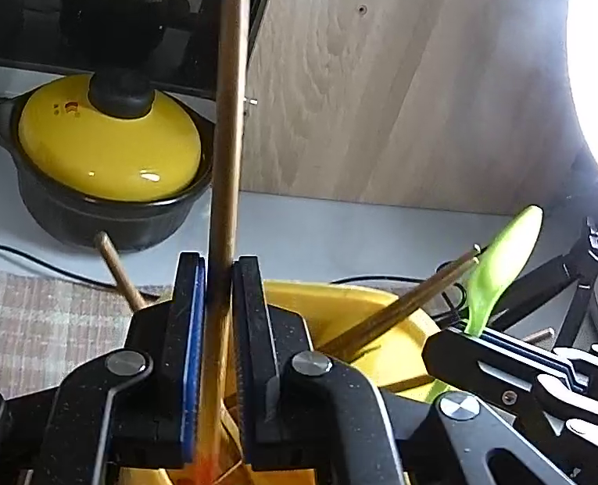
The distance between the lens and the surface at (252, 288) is 104 mm.
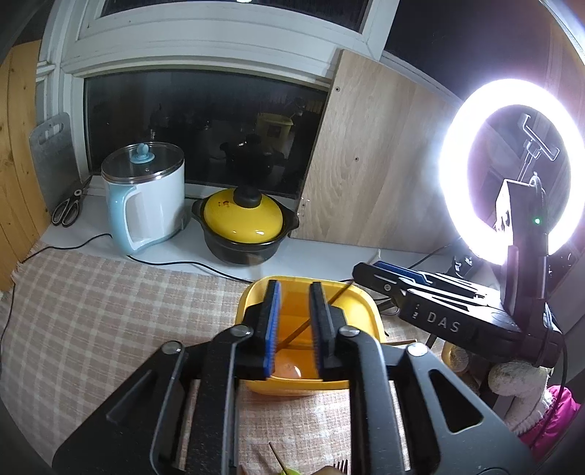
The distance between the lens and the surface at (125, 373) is 189 mm.
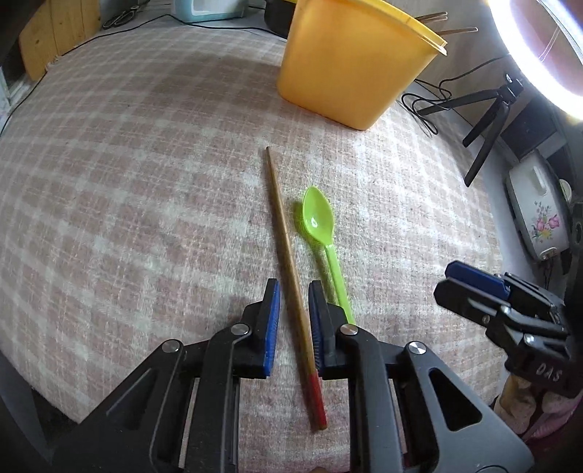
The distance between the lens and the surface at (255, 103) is 197 mm.
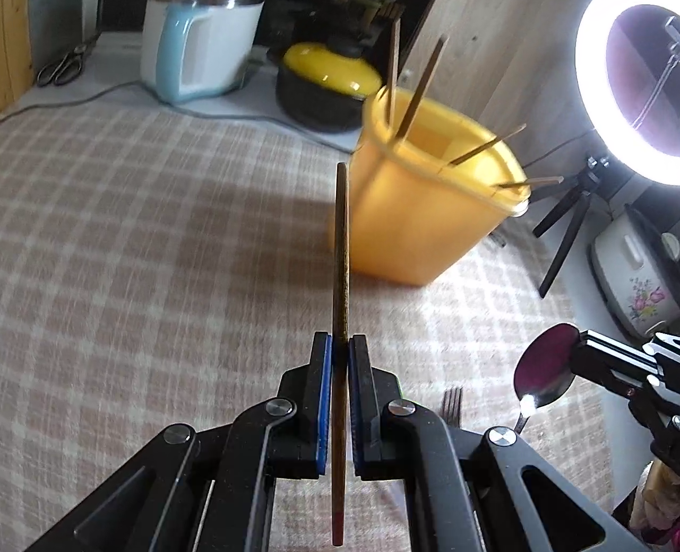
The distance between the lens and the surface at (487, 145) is 265 mm.
